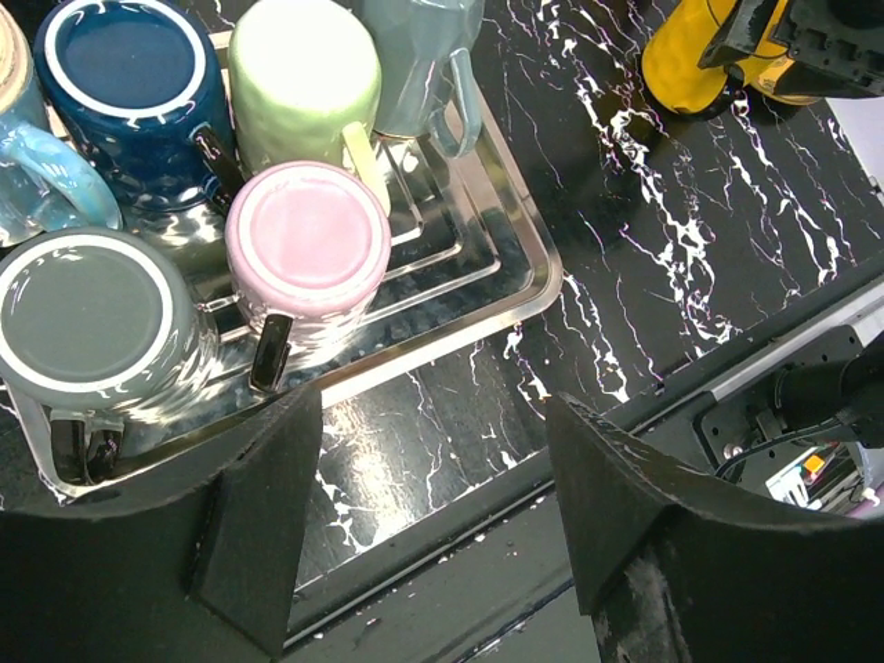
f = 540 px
Q: What's the horizontal offset of the metal tray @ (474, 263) from the tool tip in this view?
A: Right by 2.3 cm.
Q: What's the horizontal offset of the dark grey mug @ (424, 37) from the tool tip in this view?
A: Left by 1.1 cm.
Q: Tell me the along-axis distance from the gripper's tips to the metal tray.
A: 21.1 cm.
Q: How far forward along the tool axis does the dark grey mug @ (424, 37) sit relative to the gripper's fingertips?
A: 24.8 cm.
